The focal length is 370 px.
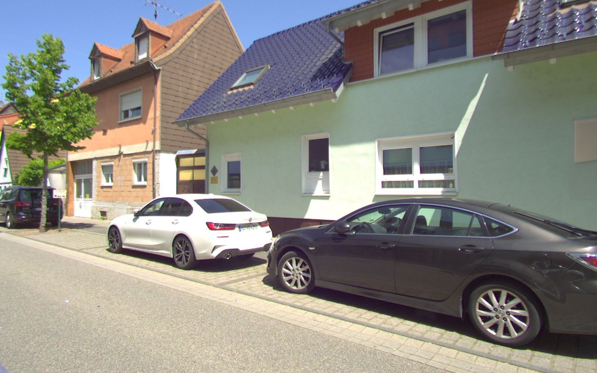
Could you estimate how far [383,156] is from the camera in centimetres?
988

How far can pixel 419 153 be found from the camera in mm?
9320

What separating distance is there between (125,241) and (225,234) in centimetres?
317

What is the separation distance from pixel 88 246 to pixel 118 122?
30.8 feet

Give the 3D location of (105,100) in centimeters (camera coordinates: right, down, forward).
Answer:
(-1015, -441, 1889)

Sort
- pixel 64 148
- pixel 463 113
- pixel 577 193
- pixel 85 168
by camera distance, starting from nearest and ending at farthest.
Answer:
pixel 577 193
pixel 463 113
pixel 64 148
pixel 85 168

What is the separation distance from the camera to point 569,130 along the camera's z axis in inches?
294

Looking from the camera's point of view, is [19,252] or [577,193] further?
[19,252]

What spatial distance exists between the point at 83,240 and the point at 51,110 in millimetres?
5319

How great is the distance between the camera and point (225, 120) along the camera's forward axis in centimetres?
1230

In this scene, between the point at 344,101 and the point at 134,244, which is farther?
the point at 344,101

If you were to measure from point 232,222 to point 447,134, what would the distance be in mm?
5430

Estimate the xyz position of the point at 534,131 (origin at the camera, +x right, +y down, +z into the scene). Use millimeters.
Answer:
(4850, -1096, 7837)

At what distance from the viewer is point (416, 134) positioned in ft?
30.2

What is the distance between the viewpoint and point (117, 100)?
18.0 metres

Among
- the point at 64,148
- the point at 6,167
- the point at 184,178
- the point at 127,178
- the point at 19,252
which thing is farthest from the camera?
the point at 6,167

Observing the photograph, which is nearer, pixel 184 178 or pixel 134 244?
pixel 134 244

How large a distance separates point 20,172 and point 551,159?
34339 millimetres

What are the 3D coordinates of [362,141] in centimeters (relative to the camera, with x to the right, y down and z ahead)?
(172, -120, 1008)

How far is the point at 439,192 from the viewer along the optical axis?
9.00m

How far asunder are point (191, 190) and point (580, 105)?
13399mm

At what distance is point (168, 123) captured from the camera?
16150mm

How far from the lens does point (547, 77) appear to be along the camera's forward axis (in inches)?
303
